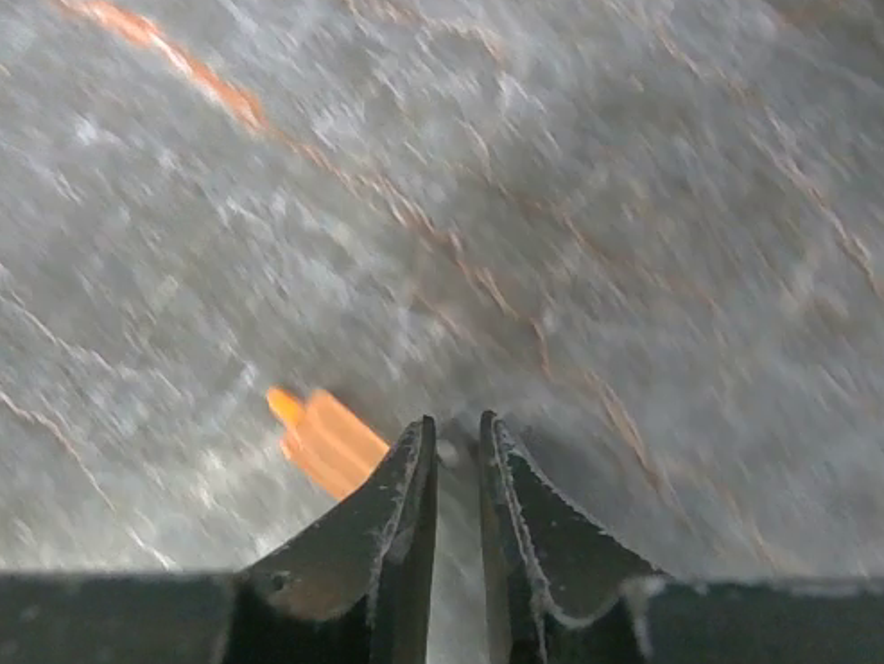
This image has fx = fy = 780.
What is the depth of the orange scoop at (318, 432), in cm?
16.0
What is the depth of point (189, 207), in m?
0.168
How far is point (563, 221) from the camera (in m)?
0.153
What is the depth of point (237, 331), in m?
0.165
